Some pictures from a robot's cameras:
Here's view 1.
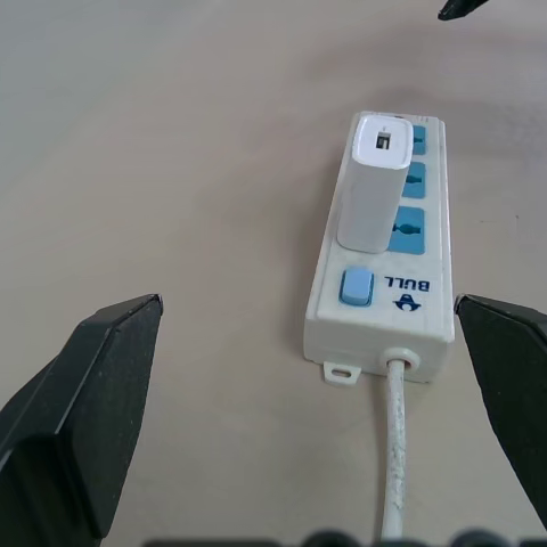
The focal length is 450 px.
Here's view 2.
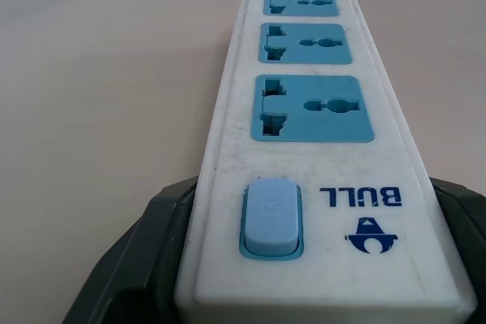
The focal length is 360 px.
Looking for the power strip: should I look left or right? Right.
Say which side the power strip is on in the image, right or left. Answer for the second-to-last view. Right.
